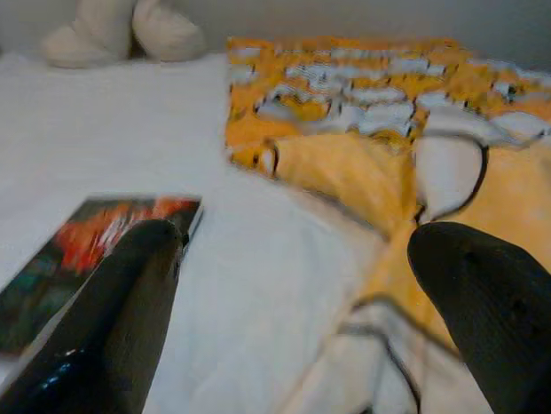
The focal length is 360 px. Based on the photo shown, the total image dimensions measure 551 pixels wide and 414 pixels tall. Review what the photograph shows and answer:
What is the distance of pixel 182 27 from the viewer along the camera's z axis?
1.003 metres

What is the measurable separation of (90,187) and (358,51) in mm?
878

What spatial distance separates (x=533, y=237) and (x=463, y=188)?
6.4 centimetres

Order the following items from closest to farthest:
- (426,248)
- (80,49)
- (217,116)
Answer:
(426,248) < (217,116) < (80,49)

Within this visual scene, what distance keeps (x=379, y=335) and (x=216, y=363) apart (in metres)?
0.116

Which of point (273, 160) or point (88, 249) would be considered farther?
point (273, 160)

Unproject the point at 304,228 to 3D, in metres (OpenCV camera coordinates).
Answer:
(0.030, 0.023, 0.371)

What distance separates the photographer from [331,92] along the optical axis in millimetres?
732

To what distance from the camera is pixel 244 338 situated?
0.272 m

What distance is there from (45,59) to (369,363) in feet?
3.839

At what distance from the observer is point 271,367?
0.255 metres

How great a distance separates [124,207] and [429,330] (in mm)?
316

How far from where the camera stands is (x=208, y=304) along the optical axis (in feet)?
0.970

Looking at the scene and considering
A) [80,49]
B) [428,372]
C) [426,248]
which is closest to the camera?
[426,248]

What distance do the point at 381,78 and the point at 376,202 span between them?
57.3cm

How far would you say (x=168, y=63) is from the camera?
1.018m

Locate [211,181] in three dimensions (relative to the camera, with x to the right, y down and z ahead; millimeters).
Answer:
(-81, -31, 457)

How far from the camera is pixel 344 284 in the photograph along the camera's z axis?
309 millimetres

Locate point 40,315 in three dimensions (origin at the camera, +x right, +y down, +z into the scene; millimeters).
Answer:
(-183, 85, 279)

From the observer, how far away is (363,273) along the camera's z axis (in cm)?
31.8

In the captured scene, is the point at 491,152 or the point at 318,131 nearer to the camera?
the point at 491,152

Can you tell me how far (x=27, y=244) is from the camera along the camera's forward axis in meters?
0.359

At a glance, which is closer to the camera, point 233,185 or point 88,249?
point 88,249
